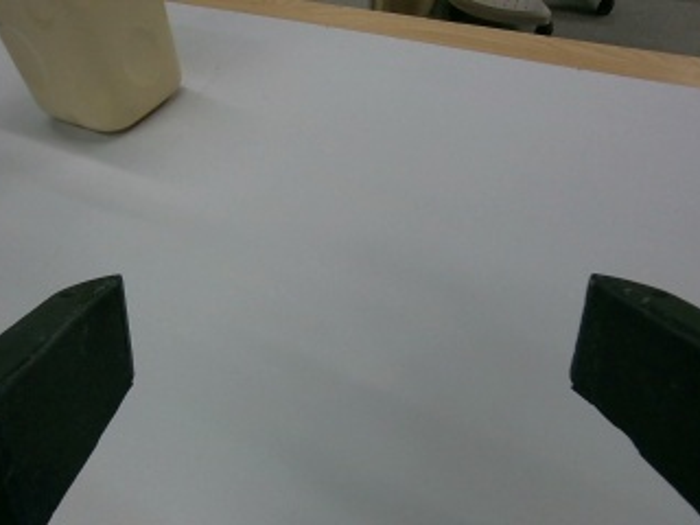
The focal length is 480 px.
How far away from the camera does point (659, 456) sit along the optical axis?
0.260ft

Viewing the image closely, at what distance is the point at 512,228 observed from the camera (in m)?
0.244

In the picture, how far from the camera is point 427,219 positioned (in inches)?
9.74

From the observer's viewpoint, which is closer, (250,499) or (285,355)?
(250,499)

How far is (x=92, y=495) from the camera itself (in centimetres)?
15.5

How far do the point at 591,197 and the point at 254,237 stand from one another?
0.176m

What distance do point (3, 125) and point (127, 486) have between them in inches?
11.12

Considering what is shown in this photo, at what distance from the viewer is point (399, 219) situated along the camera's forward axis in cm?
24.7

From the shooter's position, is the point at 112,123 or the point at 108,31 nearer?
the point at 108,31

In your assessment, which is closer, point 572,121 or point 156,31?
point 156,31

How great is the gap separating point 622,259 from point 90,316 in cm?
22.9

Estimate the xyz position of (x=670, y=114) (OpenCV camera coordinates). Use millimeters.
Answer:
(197, -91, 310)

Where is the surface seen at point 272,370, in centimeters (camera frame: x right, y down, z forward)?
(-3.1, 4.3, 18.9)

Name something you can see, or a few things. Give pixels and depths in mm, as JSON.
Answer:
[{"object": "cup", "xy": [90, 60], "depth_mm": 256}]

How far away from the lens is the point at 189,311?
0.208m

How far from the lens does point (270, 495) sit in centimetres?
15.8

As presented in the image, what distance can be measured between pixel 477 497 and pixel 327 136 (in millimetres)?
215

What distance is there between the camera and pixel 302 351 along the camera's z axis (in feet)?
0.640
